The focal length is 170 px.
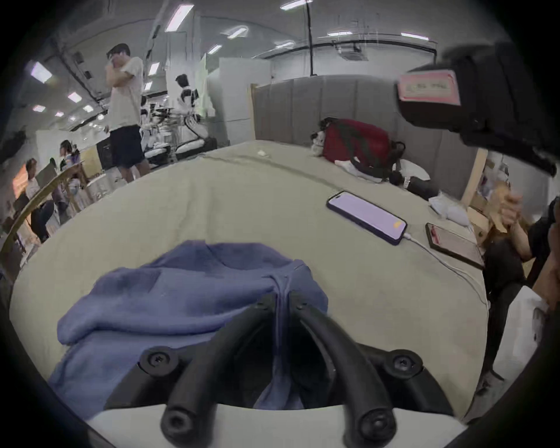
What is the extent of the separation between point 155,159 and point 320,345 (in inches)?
141.25

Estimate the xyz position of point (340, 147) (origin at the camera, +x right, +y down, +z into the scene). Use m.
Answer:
(0.203, -0.261, 0.501)

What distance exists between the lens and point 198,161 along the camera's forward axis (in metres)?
0.641

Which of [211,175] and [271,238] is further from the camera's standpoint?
[211,175]

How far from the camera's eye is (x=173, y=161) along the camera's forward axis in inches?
105.18

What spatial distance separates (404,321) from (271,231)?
0.733 ft

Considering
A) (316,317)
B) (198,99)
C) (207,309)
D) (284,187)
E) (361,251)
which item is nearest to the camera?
(316,317)

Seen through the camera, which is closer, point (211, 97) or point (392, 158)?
point (392, 158)

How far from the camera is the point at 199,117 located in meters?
2.136

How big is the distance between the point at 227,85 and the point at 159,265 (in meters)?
3.085

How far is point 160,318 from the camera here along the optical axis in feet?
0.379

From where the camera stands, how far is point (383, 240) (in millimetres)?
240

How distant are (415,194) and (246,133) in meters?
3.031

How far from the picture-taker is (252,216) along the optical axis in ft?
0.961

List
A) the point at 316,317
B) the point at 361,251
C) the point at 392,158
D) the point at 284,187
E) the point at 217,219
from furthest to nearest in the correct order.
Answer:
the point at 392,158
the point at 284,187
the point at 217,219
the point at 361,251
the point at 316,317

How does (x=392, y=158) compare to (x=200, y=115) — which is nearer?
(x=392, y=158)

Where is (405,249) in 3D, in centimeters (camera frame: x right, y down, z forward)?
(20.3, 4.1, 22.0)

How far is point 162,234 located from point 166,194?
203 mm

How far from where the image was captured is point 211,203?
33.5cm

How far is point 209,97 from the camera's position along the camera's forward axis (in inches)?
96.72

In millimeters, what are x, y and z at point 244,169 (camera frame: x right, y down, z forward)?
(-113, -172, 494)

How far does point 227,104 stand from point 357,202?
2.959 meters

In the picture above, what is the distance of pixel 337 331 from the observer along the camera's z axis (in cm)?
6.5
